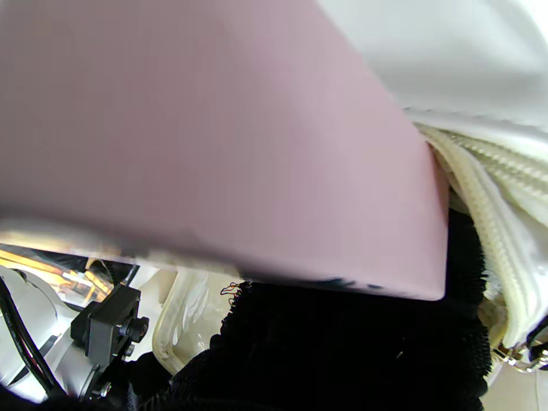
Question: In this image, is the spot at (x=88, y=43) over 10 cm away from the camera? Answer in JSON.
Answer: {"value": false}

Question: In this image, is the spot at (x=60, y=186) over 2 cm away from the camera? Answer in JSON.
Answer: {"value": true}

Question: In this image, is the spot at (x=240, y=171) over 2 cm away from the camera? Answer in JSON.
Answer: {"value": true}

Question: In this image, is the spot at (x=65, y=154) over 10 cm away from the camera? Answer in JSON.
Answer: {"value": false}

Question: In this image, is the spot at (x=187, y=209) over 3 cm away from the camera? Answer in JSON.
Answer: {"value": true}

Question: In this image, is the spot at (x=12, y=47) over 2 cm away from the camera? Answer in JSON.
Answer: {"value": true}

